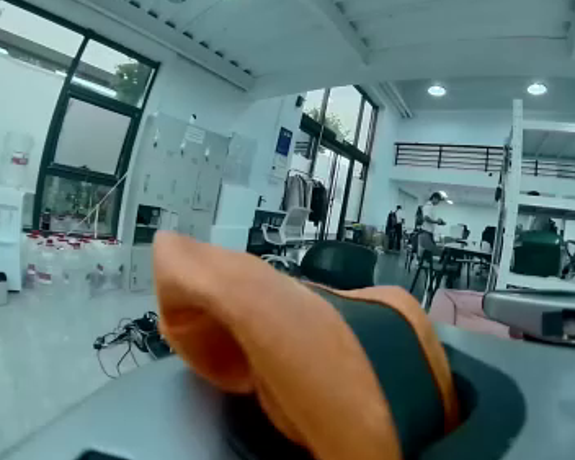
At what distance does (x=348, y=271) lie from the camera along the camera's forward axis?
89.3 cm

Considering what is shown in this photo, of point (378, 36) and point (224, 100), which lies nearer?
point (378, 36)

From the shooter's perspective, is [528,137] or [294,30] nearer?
[528,137]

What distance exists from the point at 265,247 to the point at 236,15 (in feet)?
10.316

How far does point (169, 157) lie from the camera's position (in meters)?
2.536

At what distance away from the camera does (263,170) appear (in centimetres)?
399.0

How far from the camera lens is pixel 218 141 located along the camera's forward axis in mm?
2864

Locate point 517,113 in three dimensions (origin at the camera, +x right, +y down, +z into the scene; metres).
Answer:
(1.209, -0.607, 0.849)

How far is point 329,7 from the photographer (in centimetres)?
147.9

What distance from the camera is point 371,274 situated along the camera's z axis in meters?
0.808

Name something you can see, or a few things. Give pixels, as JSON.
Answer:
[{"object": "orange bag", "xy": [304, 345]}]

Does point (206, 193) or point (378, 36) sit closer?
point (378, 36)

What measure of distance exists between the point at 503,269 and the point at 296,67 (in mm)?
3099

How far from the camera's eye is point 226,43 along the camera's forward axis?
2527 millimetres

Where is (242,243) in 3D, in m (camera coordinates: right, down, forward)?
(-0.594, 0.187, 3.384)

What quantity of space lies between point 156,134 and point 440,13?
2842 millimetres

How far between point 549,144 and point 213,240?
11.030 ft

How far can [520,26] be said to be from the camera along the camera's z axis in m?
0.914
